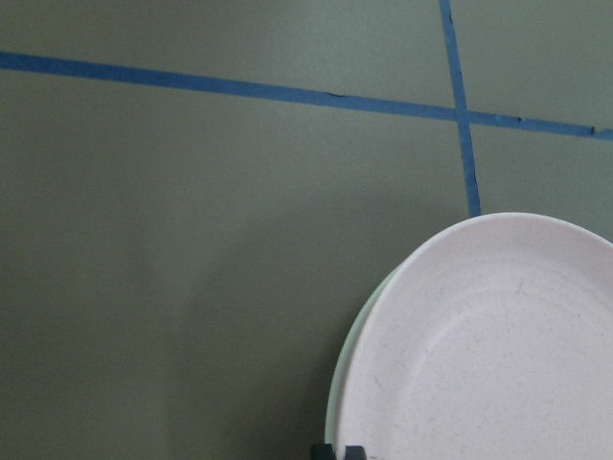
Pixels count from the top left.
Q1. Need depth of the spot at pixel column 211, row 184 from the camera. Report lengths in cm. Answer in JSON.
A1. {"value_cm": 24.2}

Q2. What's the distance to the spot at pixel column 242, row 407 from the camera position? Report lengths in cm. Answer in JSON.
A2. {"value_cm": 22.1}

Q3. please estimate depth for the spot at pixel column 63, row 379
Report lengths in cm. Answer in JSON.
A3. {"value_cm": 20.1}

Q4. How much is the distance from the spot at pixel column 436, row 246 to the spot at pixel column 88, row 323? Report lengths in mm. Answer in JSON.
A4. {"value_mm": 168}

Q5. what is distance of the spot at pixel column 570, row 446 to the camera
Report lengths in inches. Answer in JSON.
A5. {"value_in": 9.1}

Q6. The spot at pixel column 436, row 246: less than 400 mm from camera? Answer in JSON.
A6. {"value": true}

